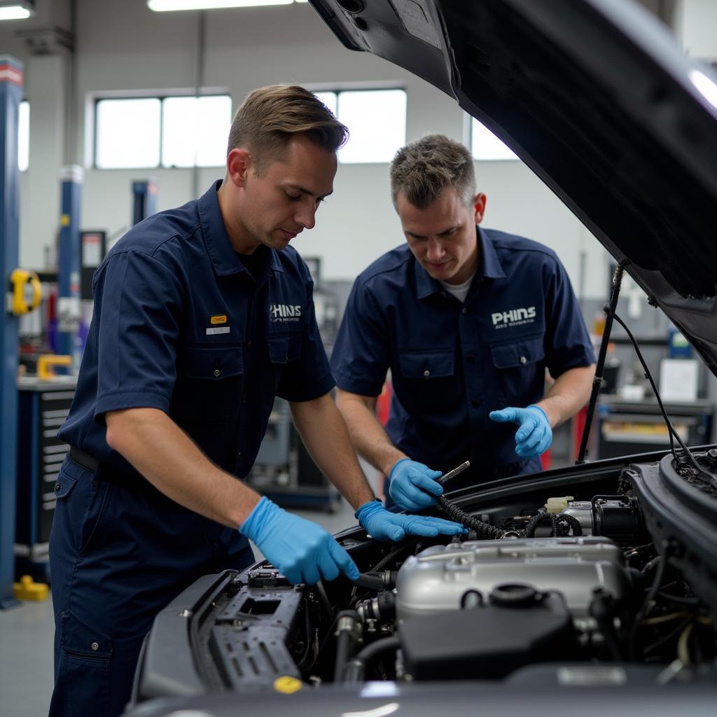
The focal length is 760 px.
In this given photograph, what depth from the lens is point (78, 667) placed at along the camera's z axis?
4.50 ft

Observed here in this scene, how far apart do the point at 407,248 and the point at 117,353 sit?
3.70 feet

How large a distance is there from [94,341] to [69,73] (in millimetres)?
8583

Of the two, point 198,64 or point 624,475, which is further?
point 198,64

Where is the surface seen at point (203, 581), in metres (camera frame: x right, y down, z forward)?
(-0.25, 0.35, 1.20)

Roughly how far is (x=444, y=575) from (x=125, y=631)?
71 cm

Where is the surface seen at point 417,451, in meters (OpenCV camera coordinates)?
(0.16, 0.25, 2.06)

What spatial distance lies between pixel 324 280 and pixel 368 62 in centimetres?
236

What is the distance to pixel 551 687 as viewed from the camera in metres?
0.66

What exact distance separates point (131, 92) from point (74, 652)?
846cm

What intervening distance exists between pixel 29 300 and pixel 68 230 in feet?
4.84

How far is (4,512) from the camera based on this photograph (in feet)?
11.3

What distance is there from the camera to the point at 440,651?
2.53 ft

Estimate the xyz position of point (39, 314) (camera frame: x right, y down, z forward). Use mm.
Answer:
(-2854, -392, 6773)

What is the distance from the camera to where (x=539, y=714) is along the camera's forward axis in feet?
2.07

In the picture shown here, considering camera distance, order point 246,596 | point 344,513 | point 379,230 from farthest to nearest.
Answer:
point 379,230, point 344,513, point 246,596

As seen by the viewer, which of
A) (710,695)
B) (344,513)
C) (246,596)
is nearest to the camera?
(710,695)

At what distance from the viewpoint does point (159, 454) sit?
1.20m

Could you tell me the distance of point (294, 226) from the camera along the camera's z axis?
1462 millimetres

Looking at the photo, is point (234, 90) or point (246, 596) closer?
point (246, 596)

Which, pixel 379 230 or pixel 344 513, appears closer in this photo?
pixel 344 513

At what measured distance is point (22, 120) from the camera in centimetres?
893

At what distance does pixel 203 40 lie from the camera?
8438 mm
